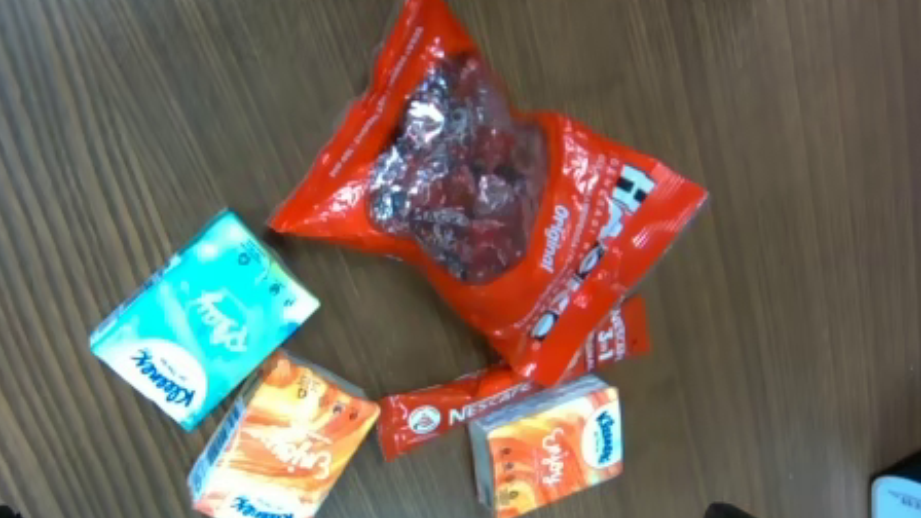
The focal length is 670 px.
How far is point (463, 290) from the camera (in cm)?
27.4
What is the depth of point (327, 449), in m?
0.282
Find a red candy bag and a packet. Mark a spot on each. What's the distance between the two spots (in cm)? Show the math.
Red candy bag: pixel (455, 183), depth ≈ 26.3 cm
Packet: pixel (301, 418), depth ≈ 27.6 cm
Difference in the image plane ≈ 11.3 cm
Depth difference = 27.6 − 26.3 = 1.3 cm
Distance = √(difference in the image plane² + depth difference²) = √(11.3² + 1.3²) = 11.4 cm
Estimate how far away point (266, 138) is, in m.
0.271
